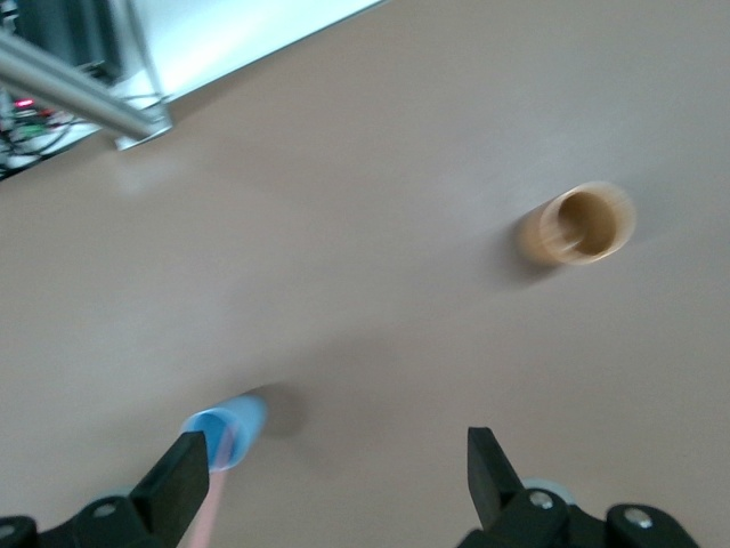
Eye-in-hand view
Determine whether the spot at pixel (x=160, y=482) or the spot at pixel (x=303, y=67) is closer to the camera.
The spot at pixel (x=160, y=482).
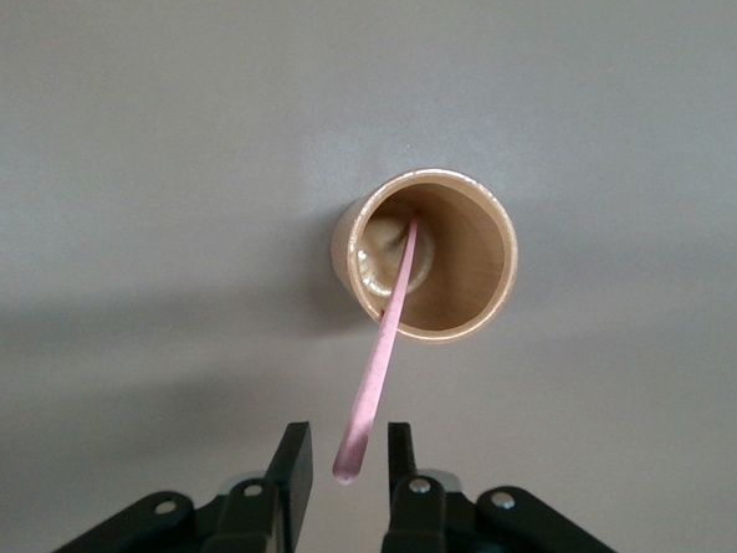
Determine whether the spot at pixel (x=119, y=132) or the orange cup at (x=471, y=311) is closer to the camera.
The orange cup at (x=471, y=311).
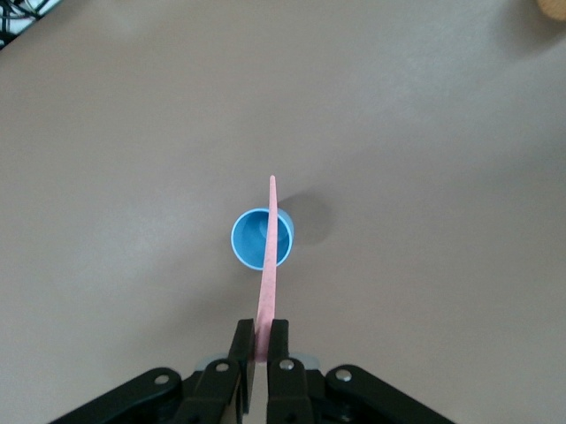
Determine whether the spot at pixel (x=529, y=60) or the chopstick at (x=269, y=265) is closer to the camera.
The chopstick at (x=269, y=265).
